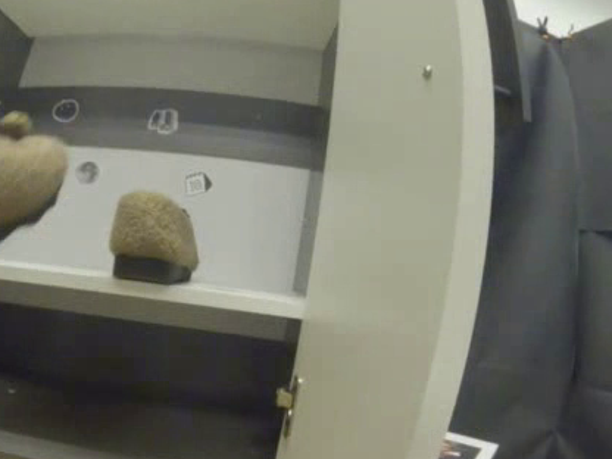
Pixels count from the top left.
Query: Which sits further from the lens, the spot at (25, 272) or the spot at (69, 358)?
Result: The spot at (69, 358).
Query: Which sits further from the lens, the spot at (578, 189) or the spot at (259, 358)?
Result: The spot at (578, 189).
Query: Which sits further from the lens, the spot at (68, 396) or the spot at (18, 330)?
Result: The spot at (18, 330).
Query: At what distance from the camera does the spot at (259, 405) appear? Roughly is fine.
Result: 62 centimetres.
